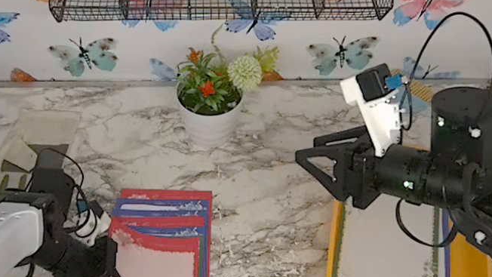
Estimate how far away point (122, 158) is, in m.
1.11
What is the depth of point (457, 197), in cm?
56.1
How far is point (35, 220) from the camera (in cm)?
65.4
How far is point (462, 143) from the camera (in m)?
0.53
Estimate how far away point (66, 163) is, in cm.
110.3
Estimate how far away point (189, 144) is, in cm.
113.1
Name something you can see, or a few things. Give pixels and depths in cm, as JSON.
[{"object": "potted flower plant", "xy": [210, 88], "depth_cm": 101.2}]
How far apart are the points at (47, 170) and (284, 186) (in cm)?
45.5
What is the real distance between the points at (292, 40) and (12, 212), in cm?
74.0
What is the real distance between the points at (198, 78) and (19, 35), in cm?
42.4
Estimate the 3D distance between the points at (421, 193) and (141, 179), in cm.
59.3
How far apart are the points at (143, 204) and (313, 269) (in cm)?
32.2
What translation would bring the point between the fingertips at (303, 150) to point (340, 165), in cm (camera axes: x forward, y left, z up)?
-7.6, -2.7, -1.5
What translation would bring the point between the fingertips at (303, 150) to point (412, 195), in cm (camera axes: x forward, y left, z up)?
-9.5, -9.8, -4.5
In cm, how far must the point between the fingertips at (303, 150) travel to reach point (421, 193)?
14.9
